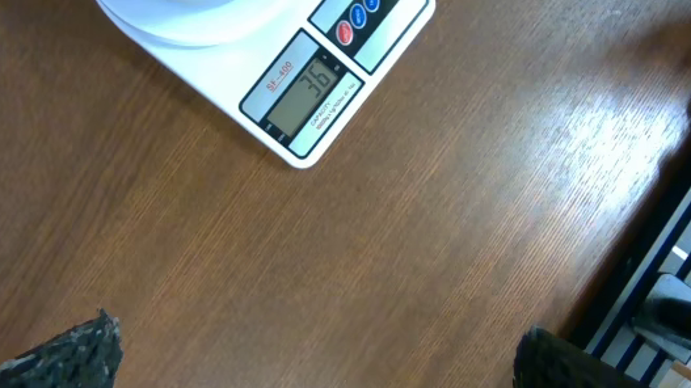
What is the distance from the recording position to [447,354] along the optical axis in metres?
0.31

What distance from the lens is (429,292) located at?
1.009 feet

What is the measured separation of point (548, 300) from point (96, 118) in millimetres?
347

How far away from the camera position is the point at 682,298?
0.988ft

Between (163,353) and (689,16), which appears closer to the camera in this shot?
(163,353)

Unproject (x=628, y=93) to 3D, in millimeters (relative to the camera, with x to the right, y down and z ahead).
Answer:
(210, -75, 326)

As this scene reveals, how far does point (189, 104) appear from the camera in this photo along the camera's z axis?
0.29 meters

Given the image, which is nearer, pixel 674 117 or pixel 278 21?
pixel 278 21

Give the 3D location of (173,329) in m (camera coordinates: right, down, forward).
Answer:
(-0.119, 0.094, 0.287)

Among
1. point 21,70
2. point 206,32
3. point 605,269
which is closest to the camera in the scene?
point 206,32

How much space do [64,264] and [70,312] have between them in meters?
0.03

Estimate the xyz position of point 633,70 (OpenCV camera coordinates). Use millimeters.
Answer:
(215, -92, 326)

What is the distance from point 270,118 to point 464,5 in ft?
0.54

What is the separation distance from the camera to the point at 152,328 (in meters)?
0.28

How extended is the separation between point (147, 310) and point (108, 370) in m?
0.22

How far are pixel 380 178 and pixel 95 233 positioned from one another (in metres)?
0.20

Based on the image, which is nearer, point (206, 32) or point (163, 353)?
point (206, 32)

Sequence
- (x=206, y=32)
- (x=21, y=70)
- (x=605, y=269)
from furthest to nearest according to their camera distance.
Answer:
1. (x=605, y=269)
2. (x=21, y=70)
3. (x=206, y=32)

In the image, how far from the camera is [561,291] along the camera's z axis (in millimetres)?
319

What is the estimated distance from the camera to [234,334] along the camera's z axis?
0.957 feet

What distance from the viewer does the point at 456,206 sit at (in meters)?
0.31

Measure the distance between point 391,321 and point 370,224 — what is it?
2.79 inches

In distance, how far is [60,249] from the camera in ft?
0.92
